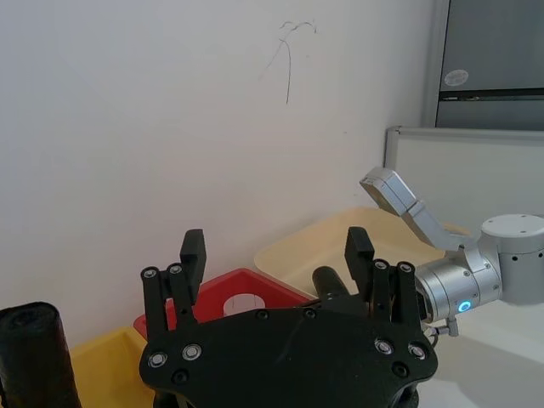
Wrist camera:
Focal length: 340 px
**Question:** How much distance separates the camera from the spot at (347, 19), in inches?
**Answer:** From the viewpoint of this photo, the spot at (347, 19) is 29.2in away.

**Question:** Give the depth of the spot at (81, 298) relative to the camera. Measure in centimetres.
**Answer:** The spot at (81, 298) lies at roughly 40.2cm from the camera.

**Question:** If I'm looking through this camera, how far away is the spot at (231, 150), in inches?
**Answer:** The distance from the camera to the spot at (231, 150) is 22.2in.

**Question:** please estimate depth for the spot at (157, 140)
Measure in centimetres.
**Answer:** The depth of the spot at (157, 140) is 45.5cm.

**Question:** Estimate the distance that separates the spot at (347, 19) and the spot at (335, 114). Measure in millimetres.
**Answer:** The spot at (347, 19) and the spot at (335, 114) sit about 206mm from each other.

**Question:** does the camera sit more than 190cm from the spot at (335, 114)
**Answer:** No.

